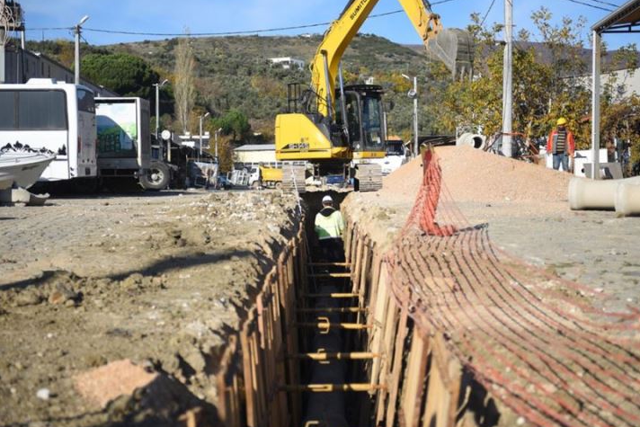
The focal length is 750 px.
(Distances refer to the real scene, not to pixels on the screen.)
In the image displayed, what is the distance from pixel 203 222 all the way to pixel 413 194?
10095 millimetres

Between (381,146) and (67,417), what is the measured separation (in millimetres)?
17892

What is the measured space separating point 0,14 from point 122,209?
10.9 metres

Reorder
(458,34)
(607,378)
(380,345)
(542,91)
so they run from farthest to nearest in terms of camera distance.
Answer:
(542,91) → (458,34) → (380,345) → (607,378)

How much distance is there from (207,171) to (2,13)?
19.4 metres

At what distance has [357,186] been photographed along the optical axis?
839 inches

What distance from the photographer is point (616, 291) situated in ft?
20.8

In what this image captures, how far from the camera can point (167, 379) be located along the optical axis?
4000 mm

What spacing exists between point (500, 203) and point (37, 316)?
44.9 feet

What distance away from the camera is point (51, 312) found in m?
5.30

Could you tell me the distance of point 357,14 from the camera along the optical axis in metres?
19.6

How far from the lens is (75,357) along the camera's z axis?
13.9ft

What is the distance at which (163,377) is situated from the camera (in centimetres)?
398

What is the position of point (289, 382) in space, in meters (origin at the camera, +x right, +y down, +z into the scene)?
(-0.30, 1.69, 7.46)

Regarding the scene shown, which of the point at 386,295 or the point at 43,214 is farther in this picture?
the point at 43,214

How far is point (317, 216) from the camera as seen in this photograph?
14767 mm

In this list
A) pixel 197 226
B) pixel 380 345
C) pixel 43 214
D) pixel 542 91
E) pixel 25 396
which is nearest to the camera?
pixel 25 396

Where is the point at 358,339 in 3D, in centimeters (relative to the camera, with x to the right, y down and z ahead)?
(50, 165, 982)

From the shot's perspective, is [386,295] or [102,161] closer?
[386,295]

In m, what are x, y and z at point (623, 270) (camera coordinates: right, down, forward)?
(2.99, 0.56, 7.32)

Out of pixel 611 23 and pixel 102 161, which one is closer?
pixel 611 23

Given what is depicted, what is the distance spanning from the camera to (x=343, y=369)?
10347 millimetres

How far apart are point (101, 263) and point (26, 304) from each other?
1.91 meters
